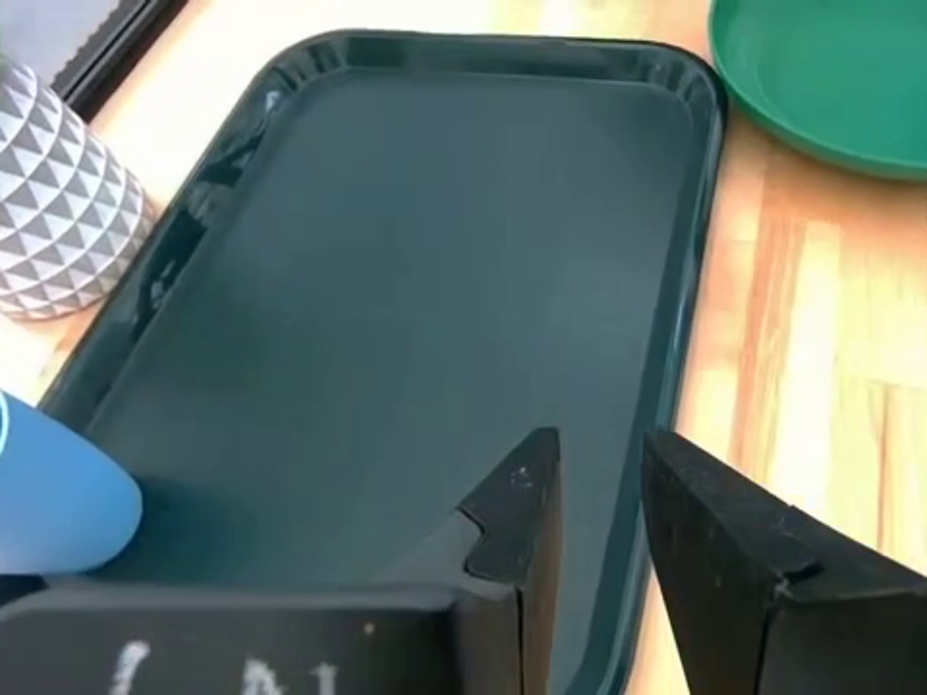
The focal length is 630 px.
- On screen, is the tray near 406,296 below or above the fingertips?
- In the image, the tray near 406,296 is above the fingertips.
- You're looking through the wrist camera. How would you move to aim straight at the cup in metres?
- 0.233 m to the left and 0.095 m down.
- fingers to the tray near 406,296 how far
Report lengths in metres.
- Approximately 0.297 m.
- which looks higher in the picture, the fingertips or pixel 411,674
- In the picture, the fingertips appear higher than pixel 411,674.
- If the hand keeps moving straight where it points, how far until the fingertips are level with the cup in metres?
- Close to 0.132 m.
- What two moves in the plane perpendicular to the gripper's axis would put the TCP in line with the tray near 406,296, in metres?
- It's 0.095 m to the left and 0.043 m down in the gripper's frame.
